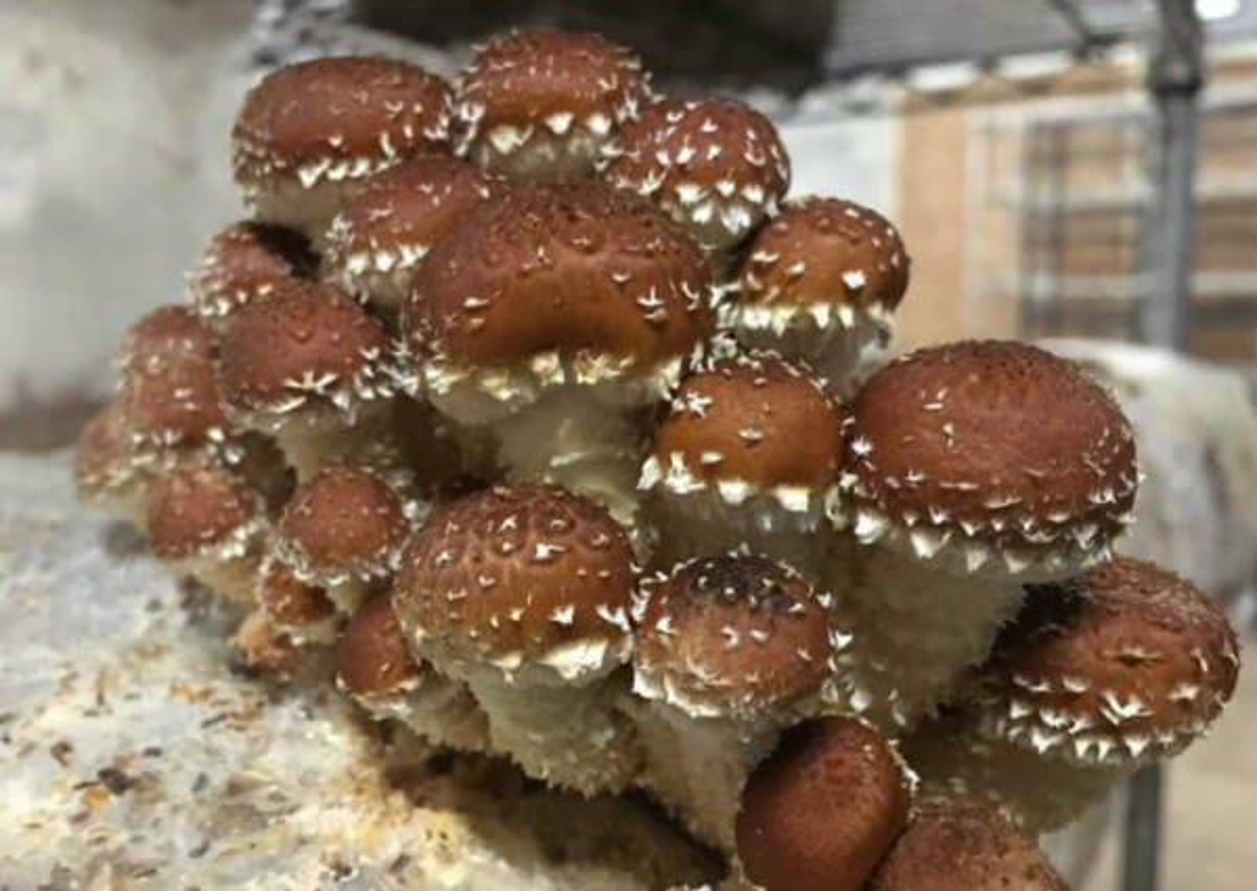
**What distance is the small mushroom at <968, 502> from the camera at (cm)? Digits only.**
33.3

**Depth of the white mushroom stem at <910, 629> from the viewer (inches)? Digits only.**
15.0

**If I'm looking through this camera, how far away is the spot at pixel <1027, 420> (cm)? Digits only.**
33.5

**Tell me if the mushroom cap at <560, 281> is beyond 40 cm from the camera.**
no

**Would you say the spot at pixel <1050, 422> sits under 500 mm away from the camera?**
yes

